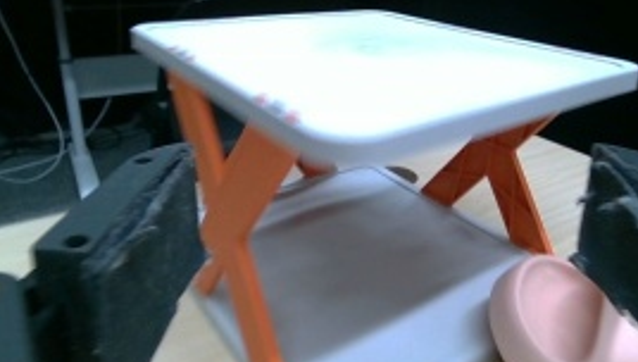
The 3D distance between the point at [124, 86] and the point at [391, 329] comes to 178.5 cm.
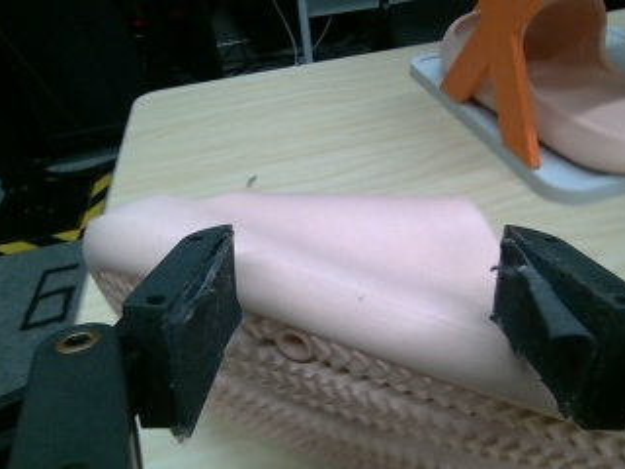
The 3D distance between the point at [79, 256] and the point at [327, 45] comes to 152.6 cm.
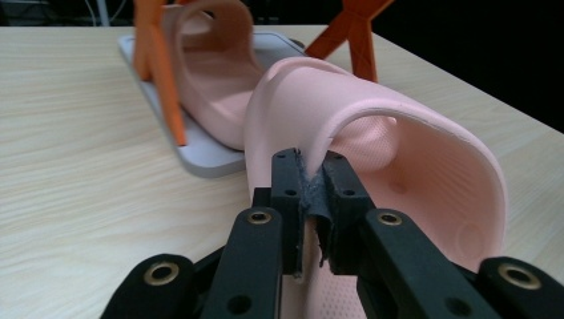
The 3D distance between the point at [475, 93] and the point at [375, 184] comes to 40.0 cm.
